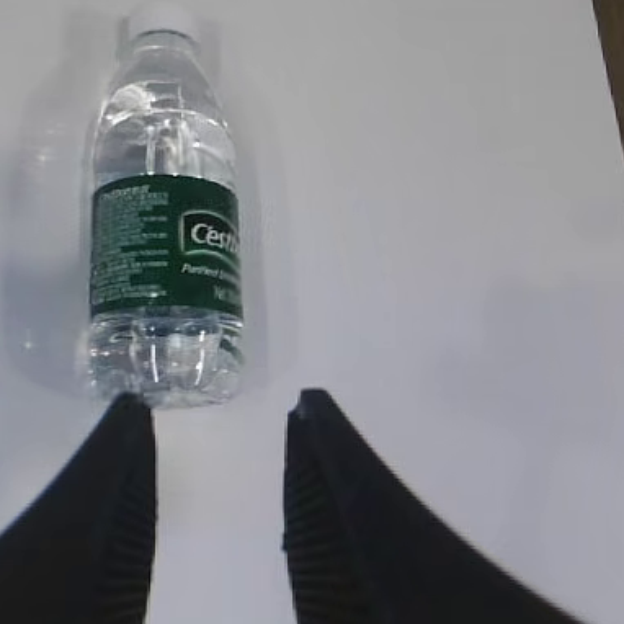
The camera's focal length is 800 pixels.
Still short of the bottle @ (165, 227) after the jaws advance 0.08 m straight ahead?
Yep
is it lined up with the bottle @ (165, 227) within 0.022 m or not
Nope
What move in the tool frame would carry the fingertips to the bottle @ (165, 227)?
0.017 m to the left, 0.045 m down and 0.179 m forward
